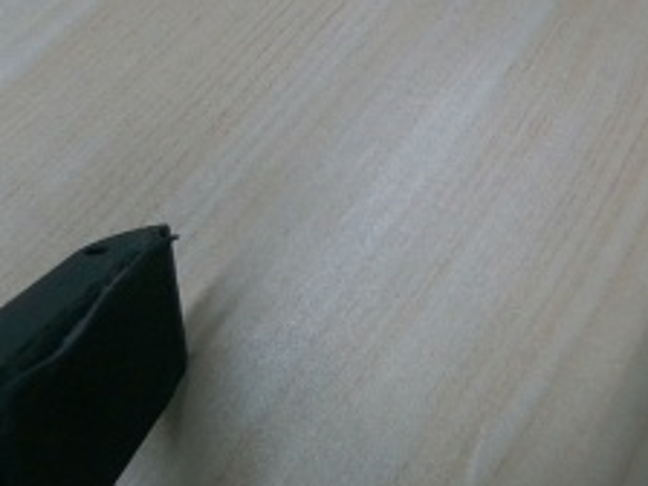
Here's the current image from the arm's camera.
proximity winner the spot at pixel x=125, y=122 vs the spot at pixel x=585, y=374: spot at pixel x=585, y=374
measured depth of the spot at pixel x=452, y=114 (centimeters): 12
the spot at pixel x=360, y=62 range from camera (centimeters): 13
